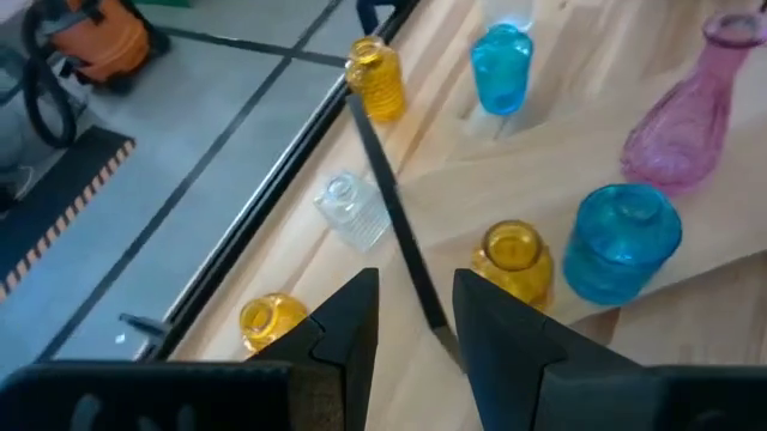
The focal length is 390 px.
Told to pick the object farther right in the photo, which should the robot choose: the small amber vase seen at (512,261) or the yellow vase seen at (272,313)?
the small amber vase
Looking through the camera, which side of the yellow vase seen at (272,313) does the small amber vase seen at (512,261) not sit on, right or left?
left
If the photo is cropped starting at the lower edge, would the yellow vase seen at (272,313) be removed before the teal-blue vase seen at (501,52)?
yes
